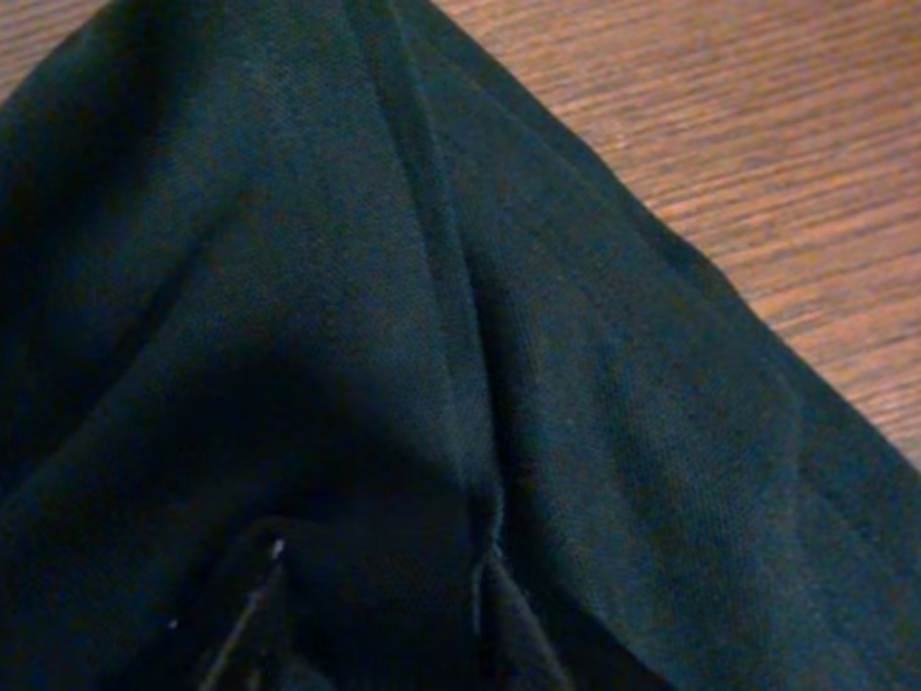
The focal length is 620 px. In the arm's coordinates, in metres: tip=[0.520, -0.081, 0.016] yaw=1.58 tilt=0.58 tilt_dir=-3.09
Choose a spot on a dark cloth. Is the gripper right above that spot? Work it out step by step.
Dark cloth: pixel (284, 402)
Spot straight below the gripper: (384, 560)
Offset right in the image ≈ -0.017 m
Offset up in the image ≈ 0.026 m
Image right, in the arm's axes = (cos(yaw), sin(yaw)) = (cos(1.58), sin(1.58)) = (-0.009, 1.000)
Image up, in the arm's axes = (-sin(yaw), cos(yaw)) = (-1.000, -0.009)
Move = offset right × image right + offset up × image up = -0.017 × (-0.009, 1.000) + 0.026 × (-1.000, -0.009) = (-0.026, -0.017) m
New position = tip + move = (0.520, -0.081) + (-0.026, -0.017) = (0.494, -0.098) m
Distance to move = √((-0.026)² + (-0.017)²) = 0.031 m
Lined up (within 0.02 m)? 0.031 ≥ 0.02, so no
